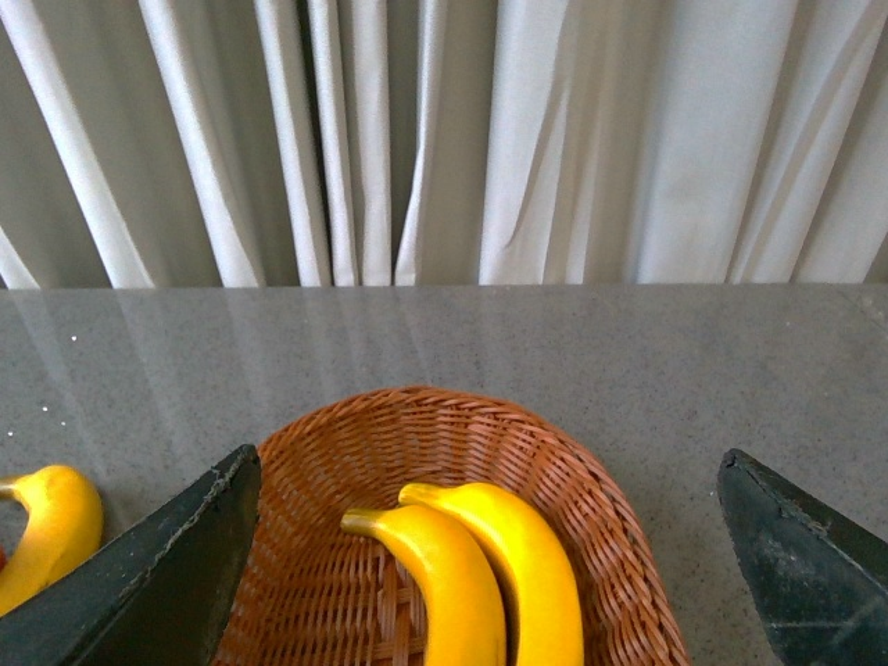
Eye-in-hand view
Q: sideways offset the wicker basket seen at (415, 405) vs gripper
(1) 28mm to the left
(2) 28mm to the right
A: 1
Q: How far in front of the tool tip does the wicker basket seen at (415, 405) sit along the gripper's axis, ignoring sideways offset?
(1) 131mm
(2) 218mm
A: 2
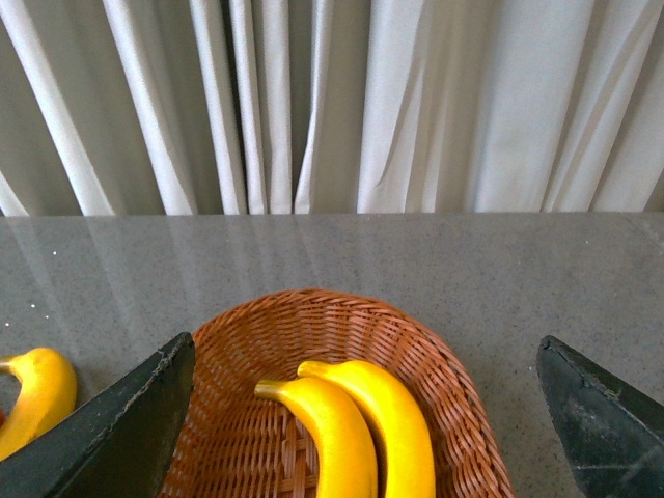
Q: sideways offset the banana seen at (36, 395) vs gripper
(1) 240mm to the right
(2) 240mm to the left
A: 2
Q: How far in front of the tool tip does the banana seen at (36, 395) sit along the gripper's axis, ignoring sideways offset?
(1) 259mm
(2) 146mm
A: 2
